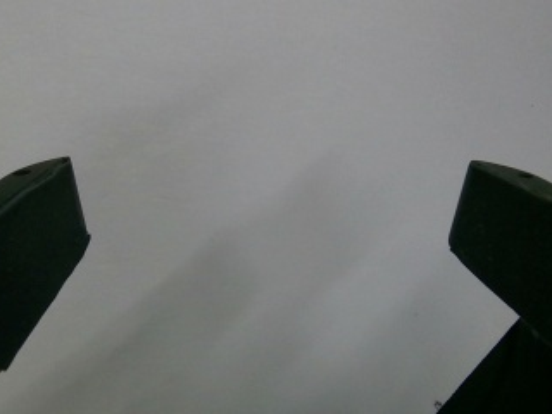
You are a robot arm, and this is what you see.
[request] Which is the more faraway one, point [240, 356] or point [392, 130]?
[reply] Farther: point [392, 130]
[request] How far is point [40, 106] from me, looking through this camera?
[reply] 16.2 centimeters or so.
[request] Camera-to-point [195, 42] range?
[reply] The camera is 18.8 centimeters from point [195, 42].
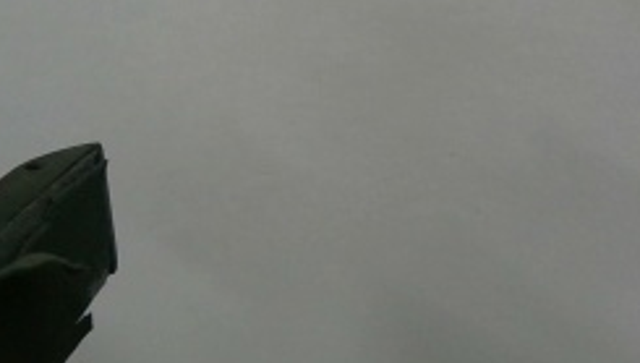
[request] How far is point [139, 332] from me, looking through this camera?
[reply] 16.6 centimeters or so.
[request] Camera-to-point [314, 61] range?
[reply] The camera is 19.8 centimeters from point [314, 61].
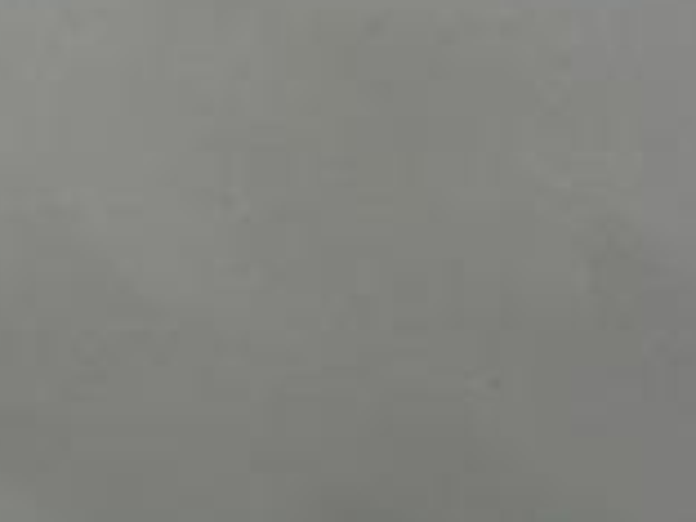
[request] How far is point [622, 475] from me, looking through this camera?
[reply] 16.6 centimeters or so.
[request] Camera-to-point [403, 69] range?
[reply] The camera is 20.3 centimeters from point [403, 69].
